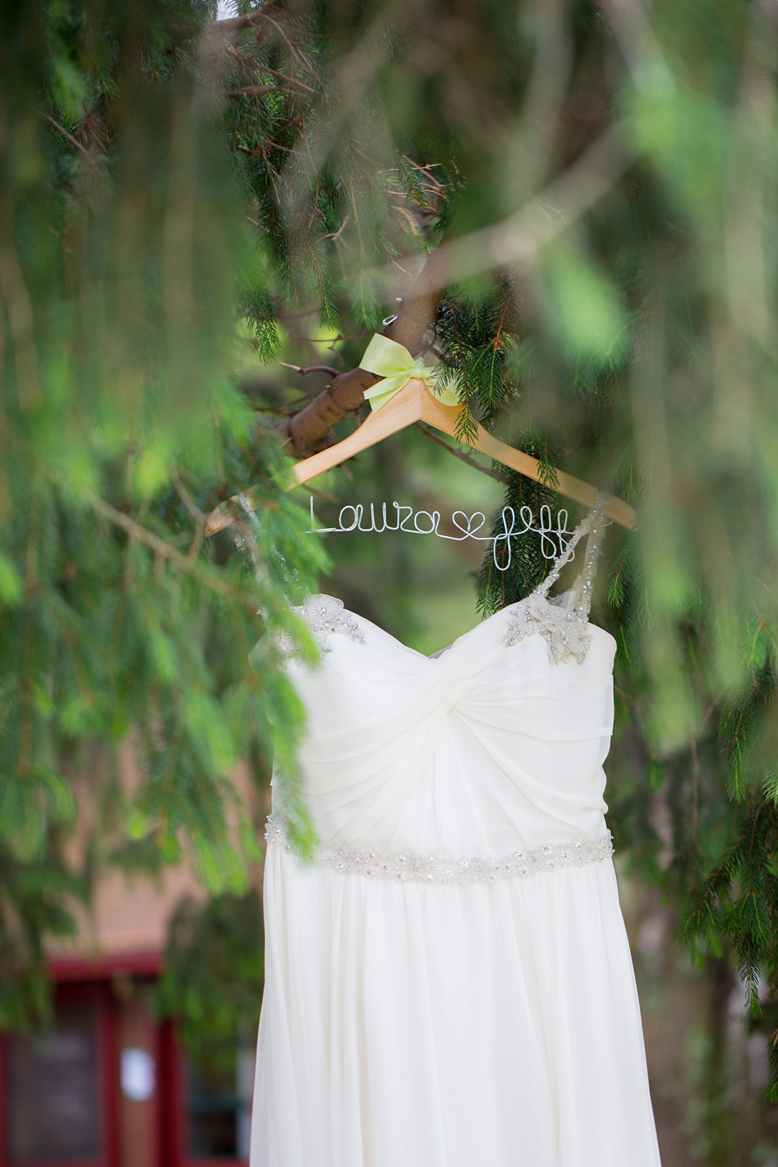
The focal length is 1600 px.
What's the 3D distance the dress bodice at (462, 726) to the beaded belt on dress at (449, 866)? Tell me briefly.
Close to 0.15 metres.
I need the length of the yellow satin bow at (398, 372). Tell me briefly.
Looks like 0.11 metres.
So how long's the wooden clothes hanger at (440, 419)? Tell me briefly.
I'd put the wooden clothes hanger at (440, 419) at 0.43 metres.
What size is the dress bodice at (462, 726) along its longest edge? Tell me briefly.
Somewhere around 0.36 metres.
